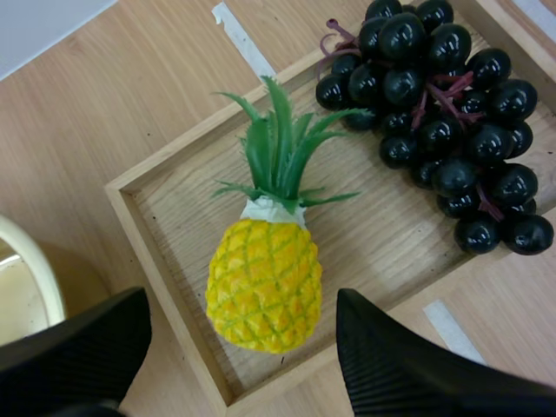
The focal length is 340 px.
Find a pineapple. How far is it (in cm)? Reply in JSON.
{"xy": [263, 295], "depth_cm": 14.4}
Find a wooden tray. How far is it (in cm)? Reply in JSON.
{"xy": [385, 242], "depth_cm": 19.7}
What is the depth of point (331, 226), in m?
0.203
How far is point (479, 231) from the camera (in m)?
0.165
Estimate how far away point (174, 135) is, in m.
0.241
